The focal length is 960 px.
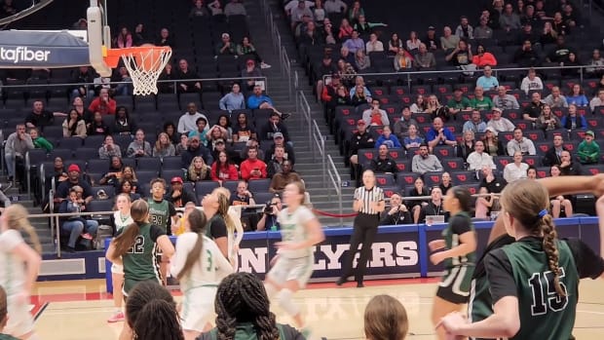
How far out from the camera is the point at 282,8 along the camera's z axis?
2712cm

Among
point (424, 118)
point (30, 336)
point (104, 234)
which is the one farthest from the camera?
point (424, 118)

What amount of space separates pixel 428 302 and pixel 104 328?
458cm

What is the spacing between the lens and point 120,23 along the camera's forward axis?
82.3 feet

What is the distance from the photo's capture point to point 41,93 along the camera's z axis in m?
22.1

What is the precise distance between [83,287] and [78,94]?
6.41 m

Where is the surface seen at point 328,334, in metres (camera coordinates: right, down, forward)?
(0.32, 1.99, 11.66)

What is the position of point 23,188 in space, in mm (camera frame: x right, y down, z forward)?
(-5692, 379, 19734)

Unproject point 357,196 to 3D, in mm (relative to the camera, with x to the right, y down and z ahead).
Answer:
(882, 421, 15445)

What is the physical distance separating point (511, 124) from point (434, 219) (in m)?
5.50

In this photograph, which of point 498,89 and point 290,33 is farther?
point 290,33

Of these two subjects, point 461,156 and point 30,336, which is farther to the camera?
point 461,156

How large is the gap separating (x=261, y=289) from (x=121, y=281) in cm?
764

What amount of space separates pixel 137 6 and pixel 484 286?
2282cm

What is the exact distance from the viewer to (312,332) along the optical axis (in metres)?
11.8

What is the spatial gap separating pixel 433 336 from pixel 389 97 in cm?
1168

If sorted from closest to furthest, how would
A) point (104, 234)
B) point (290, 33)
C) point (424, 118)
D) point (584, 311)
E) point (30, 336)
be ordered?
point (30, 336), point (584, 311), point (104, 234), point (424, 118), point (290, 33)

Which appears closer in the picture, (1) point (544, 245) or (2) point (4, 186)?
(1) point (544, 245)

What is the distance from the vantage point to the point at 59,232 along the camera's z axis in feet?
57.3

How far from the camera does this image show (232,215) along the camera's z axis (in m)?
12.0

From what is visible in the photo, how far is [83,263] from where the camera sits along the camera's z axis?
17281 mm

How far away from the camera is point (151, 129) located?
20516 mm

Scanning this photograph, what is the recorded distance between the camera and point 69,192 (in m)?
17.6
